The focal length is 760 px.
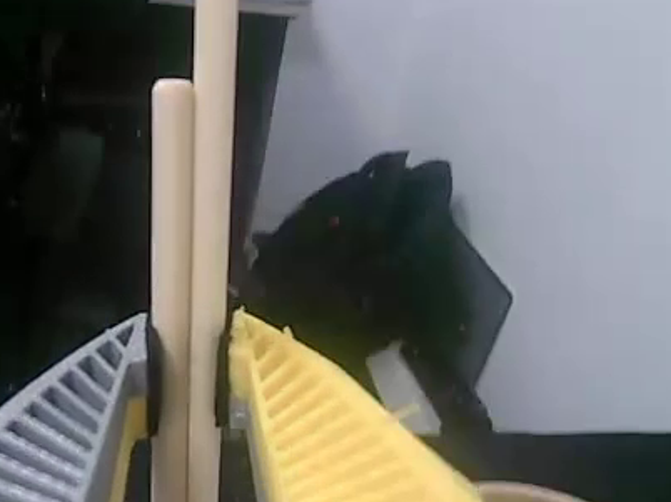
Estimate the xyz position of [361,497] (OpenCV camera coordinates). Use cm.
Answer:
(0.3, 2.8, 8.8)

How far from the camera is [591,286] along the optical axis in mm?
949

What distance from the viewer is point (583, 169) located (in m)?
0.959

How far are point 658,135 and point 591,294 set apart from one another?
20.5cm

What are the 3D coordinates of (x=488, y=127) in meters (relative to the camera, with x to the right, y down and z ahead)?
(0.226, -0.185, 1.157)

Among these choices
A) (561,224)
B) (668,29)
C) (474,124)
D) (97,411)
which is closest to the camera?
(97,411)

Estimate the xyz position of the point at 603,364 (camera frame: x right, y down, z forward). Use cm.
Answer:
(30.6, 13.0, 93.3)

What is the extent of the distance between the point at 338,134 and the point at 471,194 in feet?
1.459

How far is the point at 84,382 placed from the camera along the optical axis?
4.07 inches

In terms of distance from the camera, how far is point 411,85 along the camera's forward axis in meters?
1.401

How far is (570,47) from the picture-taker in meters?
0.983

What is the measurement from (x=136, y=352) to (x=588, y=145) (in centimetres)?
91.4

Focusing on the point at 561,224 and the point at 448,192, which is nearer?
the point at 561,224

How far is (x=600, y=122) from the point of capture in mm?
932

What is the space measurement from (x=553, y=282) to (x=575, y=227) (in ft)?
0.268

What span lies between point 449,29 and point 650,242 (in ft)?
1.846

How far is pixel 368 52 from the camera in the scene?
149.3 cm

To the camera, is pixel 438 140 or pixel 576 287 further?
pixel 438 140

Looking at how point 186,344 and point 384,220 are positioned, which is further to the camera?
point 384,220

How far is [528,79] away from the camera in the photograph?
41.93 inches

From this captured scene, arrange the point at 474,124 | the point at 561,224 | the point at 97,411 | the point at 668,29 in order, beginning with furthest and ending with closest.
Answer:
the point at 474,124, the point at 561,224, the point at 668,29, the point at 97,411

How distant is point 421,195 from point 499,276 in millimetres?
176

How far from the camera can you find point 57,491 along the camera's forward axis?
85 millimetres
